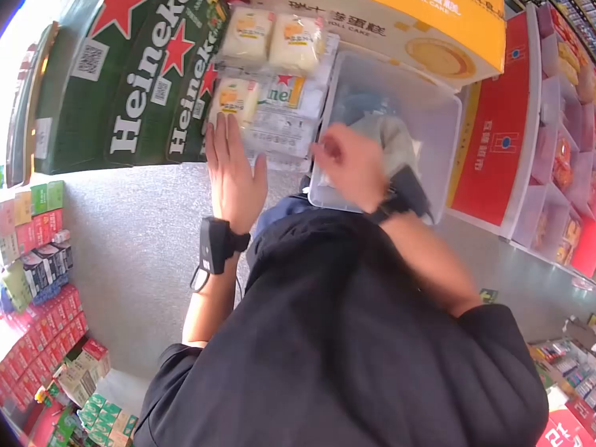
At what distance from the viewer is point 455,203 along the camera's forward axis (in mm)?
1229

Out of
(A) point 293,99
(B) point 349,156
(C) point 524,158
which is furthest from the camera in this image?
(C) point 524,158

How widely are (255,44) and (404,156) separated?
13.85 inches

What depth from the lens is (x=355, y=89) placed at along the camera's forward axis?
0.522 m

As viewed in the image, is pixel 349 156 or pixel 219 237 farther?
pixel 349 156

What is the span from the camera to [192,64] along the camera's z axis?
256 millimetres

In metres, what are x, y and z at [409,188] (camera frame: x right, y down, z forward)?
(0.143, -0.046, 0.288)

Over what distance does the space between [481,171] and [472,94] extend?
594 mm

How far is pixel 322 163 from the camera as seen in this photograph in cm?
34.3

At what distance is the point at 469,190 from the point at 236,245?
4.521 ft

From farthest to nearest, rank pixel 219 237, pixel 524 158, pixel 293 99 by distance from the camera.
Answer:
pixel 524 158 > pixel 293 99 > pixel 219 237

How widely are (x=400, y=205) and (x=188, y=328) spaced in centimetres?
37.0

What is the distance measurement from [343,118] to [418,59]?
0.233 m

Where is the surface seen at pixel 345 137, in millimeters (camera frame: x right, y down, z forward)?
(63, -117, 313)

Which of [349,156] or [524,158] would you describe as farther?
[524,158]

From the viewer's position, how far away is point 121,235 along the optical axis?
1589 mm

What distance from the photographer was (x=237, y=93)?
0.332m

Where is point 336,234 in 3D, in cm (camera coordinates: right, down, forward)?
(6.5, 1.8, 41.1)

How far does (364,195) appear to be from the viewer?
13.01 inches

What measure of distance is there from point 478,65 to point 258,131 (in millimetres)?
390

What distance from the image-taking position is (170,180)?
1489mm

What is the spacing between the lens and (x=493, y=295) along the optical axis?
1726 mm

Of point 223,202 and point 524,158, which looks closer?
point 223,202
